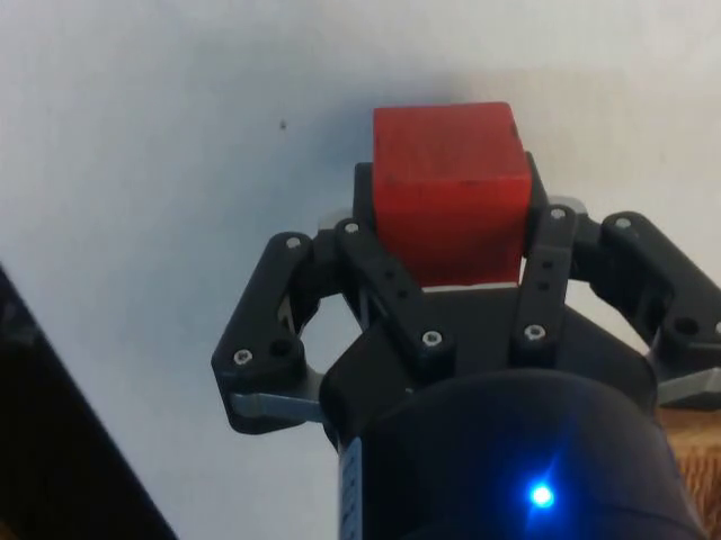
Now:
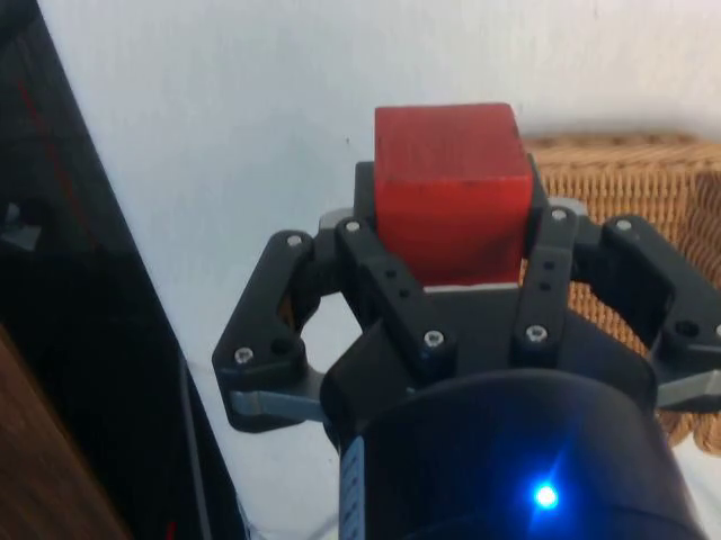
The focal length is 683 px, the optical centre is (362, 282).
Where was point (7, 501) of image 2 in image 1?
out of view
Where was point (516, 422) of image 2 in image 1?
on the gripper
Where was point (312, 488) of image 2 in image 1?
out of view
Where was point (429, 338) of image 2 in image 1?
moved
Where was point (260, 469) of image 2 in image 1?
out of view
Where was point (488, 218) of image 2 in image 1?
moved
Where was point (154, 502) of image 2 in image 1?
out of view
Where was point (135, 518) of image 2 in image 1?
out of view
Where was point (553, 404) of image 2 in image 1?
on the gripper
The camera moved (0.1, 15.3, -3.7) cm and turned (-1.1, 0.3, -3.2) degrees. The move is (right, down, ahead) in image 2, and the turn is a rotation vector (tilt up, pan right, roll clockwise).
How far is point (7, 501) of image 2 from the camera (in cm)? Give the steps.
In image 1: out of view, so can't triangulate
Estimated depth: about 94.8 cm
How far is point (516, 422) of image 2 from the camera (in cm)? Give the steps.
In image 1: it moves with the camera, so can't triangulate
Estimated depth: about 11.2 cm
